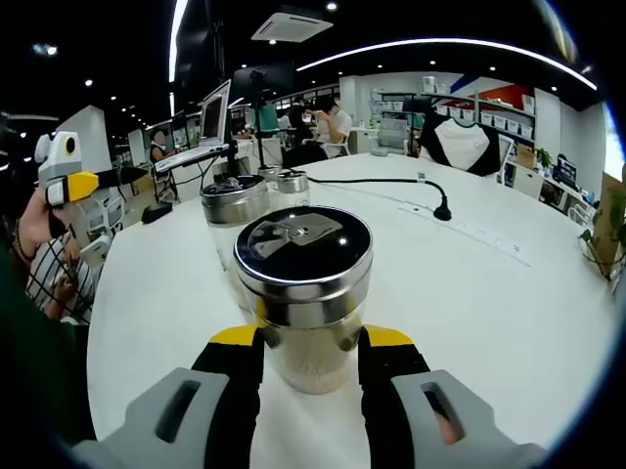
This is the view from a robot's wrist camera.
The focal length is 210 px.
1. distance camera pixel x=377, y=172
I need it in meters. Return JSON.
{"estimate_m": 0.612}
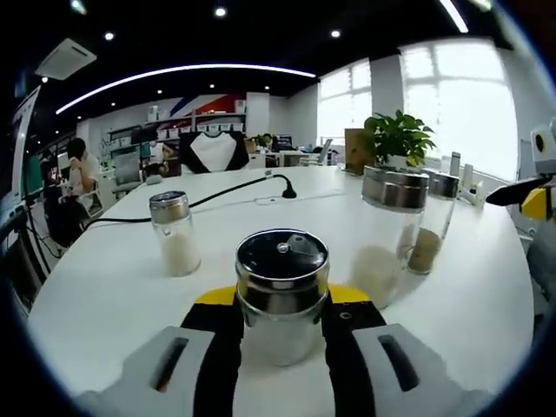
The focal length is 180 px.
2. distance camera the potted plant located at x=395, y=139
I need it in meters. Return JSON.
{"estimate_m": 0.689}
